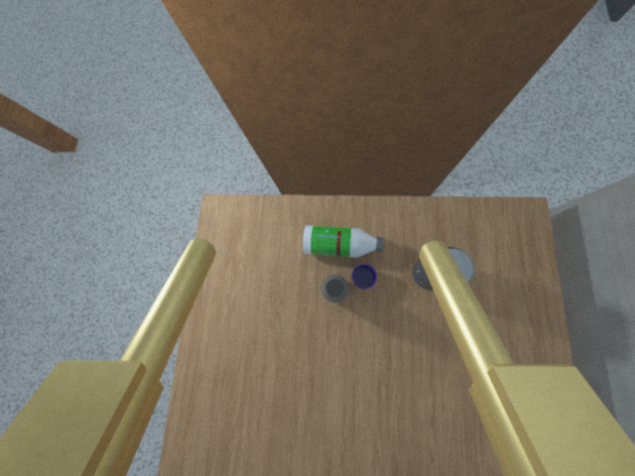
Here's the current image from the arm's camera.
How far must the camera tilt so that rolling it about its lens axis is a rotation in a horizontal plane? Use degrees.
14

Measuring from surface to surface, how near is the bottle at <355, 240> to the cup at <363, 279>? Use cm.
1.5

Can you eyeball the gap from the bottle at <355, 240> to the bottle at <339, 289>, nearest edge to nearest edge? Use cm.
4.1

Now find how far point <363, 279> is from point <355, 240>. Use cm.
9.0

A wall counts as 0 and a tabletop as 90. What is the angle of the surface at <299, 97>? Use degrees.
0

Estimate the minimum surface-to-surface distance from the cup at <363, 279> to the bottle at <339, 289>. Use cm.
1.2

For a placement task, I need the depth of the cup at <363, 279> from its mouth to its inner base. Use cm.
3.0

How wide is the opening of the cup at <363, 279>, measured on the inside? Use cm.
4.3

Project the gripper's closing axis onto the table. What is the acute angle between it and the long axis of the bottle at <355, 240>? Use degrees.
5

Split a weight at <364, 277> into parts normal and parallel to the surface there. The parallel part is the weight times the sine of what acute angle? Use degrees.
0

